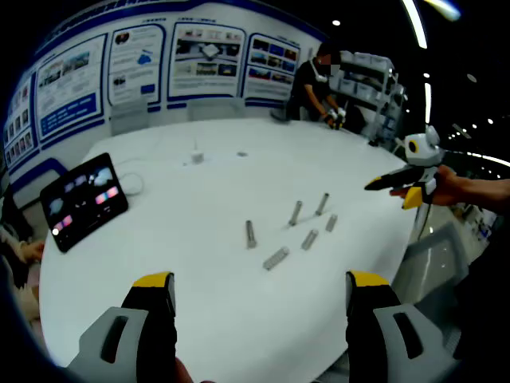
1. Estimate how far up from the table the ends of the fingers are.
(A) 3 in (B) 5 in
B
